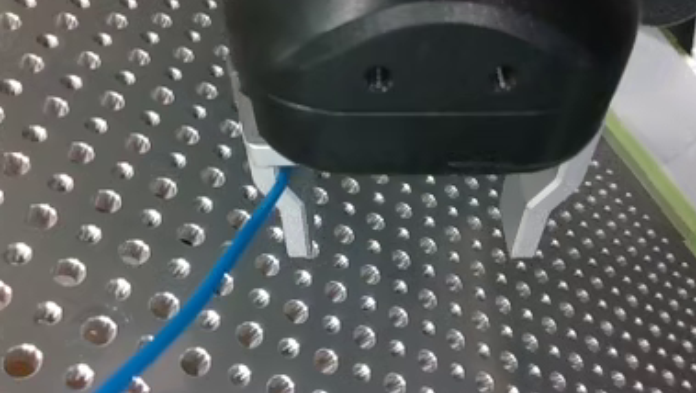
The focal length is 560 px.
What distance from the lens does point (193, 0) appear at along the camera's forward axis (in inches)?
10.52

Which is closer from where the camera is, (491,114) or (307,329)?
(491,114)

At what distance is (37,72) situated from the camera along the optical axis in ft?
0.658

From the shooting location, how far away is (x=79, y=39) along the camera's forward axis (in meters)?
0.219

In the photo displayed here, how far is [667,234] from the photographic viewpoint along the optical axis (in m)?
0.388

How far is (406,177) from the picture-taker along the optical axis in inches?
10.78

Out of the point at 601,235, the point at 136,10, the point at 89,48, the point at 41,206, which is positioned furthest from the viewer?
the point at 601,235

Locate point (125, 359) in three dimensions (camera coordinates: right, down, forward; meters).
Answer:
(-0.063, 0.046, 0.161)

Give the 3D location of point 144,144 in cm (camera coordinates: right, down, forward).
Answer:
(-7.4, -1.9, 20.7)

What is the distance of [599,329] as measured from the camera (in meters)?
0.283

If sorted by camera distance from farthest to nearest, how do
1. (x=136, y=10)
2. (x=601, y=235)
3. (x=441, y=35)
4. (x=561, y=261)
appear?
(x=601, y=235) → (x=561, y=261) → (x=136, y=10) → (x=441, y=35)

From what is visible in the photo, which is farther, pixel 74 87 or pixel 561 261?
pixel 561 261

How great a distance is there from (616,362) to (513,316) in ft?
0.222

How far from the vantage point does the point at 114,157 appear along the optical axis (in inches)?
7.75

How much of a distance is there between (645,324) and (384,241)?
0.571ft

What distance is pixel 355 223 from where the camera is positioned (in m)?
0.238

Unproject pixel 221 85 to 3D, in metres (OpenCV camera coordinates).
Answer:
(-0.054, -0.048, 0.243)

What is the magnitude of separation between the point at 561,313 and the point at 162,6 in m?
0.237

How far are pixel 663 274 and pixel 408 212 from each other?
0.664 feet

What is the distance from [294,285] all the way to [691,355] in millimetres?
252

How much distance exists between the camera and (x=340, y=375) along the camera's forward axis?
192 millimetres

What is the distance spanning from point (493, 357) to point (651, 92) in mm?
432

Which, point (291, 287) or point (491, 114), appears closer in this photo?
point (491, 114)
